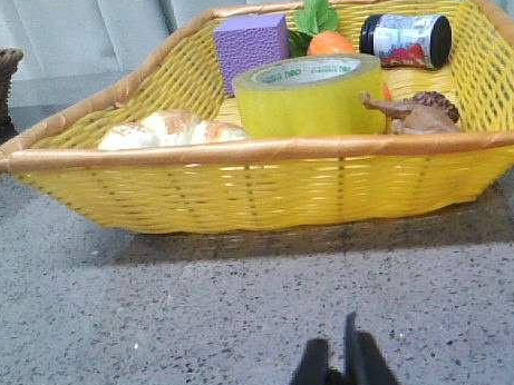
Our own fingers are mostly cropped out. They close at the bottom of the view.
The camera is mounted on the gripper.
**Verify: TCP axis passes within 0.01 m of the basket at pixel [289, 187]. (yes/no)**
no

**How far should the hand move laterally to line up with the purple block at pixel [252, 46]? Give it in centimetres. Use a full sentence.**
To line the gripper up with the purple block at pixel [252, 46], it needs to move 7.8 cm to the left.

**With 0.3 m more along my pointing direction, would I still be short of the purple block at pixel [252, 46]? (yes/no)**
yes

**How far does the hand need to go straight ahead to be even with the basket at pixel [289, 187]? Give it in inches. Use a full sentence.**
The fingertips would come level with the basket at pixel [289, 187] after a forward move of 6.7 in.

